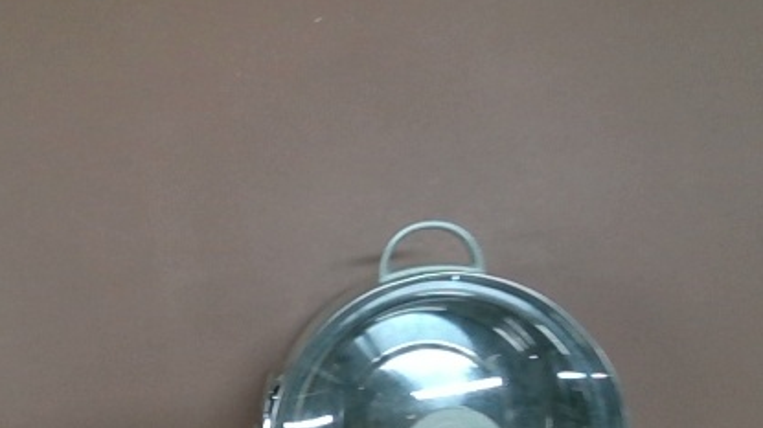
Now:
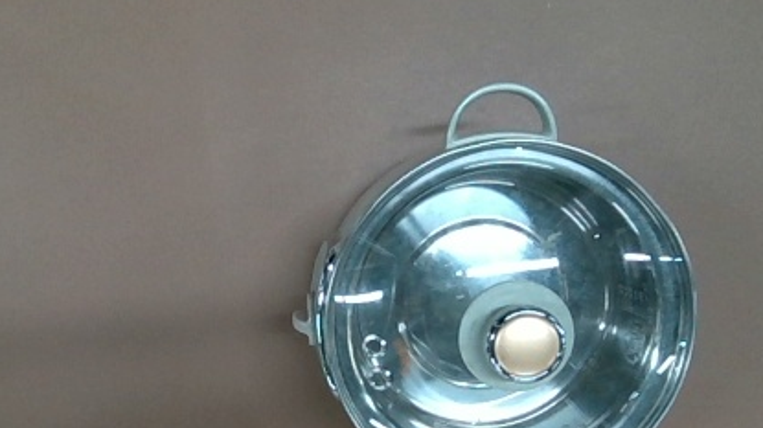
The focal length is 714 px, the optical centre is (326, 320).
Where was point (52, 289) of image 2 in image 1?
[5, 425]
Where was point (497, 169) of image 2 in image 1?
[429, 299]
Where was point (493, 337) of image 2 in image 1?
out of view
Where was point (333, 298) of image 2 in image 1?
[281, 426]
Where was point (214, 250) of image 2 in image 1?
[165, 382]
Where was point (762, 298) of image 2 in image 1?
[698, 408]
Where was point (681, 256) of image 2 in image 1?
[610, 375]
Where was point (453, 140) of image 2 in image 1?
[385, 274]
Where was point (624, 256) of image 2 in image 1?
[558, 375]
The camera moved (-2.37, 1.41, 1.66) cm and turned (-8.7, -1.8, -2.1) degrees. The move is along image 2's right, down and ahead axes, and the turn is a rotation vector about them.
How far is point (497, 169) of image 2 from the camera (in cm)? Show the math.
Same point in image 1: (429, 299)
Lens distortion: small
Corrected for the turn = (429, 299) rotated by (8.7, 1.8, 2.1) degrees = (457, 193)
Disparity in x = 457 − 497 = -40 px
Pixels from centre = 457 − 326 = 131 px
Depth = (focal length × move right − pixels from centre × move ahead) ÷ disparity = (714 × (-2.37) − 131 × 1.66) ÷ (-40) = (-1692.18 − 217.46) ÷ (-40) = -1909.64 ÷ (-40) = 47.7 cm
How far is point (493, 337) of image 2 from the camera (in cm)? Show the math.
Same point in image 1: out of view, so can't triangulate
Estimated depth ≈ 41.7 cm
